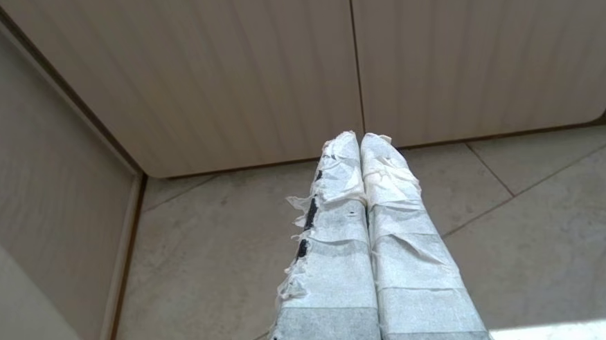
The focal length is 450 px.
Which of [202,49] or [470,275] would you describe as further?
[470,275]

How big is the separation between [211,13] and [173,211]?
1.477 feet

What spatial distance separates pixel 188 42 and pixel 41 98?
0.827 ft

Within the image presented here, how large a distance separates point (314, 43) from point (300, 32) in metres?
0.029

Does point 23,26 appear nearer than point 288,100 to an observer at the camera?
Yes

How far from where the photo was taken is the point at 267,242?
2.673 feet

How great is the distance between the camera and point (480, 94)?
71.3 centimetres

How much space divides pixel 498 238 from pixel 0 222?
0.733m

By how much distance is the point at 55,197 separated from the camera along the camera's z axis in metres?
0.679

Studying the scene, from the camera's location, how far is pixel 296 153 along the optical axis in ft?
2.728

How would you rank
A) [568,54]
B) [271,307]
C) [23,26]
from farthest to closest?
[271,307], [568,54], [23,26]

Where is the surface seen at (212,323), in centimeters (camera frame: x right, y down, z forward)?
(-14.9, 25.5, 74.8)

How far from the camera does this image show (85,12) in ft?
1.815

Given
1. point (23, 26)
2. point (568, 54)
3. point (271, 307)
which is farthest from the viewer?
point (271, 307)

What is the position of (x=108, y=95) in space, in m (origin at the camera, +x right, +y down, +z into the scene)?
(-0.288, -0.110, 0.680)

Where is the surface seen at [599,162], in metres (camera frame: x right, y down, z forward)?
(0.538, -0.013, 0.786)

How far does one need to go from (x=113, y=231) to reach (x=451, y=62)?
2.104 ft

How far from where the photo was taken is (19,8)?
21.47 inches

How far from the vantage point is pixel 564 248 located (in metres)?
0.714

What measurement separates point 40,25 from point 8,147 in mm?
165

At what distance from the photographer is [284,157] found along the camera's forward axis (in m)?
0.843

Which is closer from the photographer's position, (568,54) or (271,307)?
(568,54)

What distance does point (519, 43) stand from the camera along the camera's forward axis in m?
0.627
